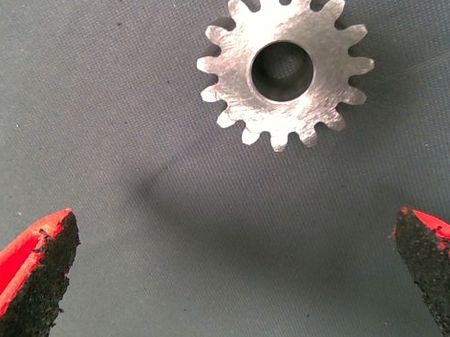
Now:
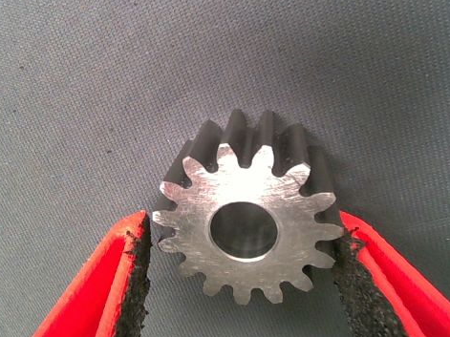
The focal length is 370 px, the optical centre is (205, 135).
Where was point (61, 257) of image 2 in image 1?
[78, 143]
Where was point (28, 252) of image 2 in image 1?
[46, 142]
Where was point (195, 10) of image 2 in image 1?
out of view
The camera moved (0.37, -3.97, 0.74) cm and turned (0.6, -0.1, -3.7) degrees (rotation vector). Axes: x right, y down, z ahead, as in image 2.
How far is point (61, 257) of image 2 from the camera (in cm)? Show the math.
Same point in image 1: (78, 143)
Lens distortion: small
With the camera's turn undone = (78, 143) rotated by (-0.6, 0.1, 3.7) degrees = (78, 139)
Parallax in y = 139 - 257 = -118 px
Pixels from centre = 139 - 135 = 4 px
Depth = (focal length × move down - pixels from centre × move ahead) / parallax = (370 × (-3.97) - 4 × 0.74) / (-118) = (-1468.9 - 2.96) / (-118) = -1471.86 / (-118) = 12.5 cm
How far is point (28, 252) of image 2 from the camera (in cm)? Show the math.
Same point in image 1: (46, 142)
Lens distortion: small
With the camera's turn undone = (46, 142) rotated by (-0.6, 0.1, 3.7) degrees = (47, 136)
Parallax in y = 136 - 252 = -116 px
Pixels from centre = 136 - 135 = 1 px
Depth = (focal length × move down - pixels from centre × move ahead) / parallax = (370 × (-3.97) - 1 × 0.74) / (-116) = (-1468.9 - 0.74) / (-116) = -1469.64 / (-116) = 12.7 cm
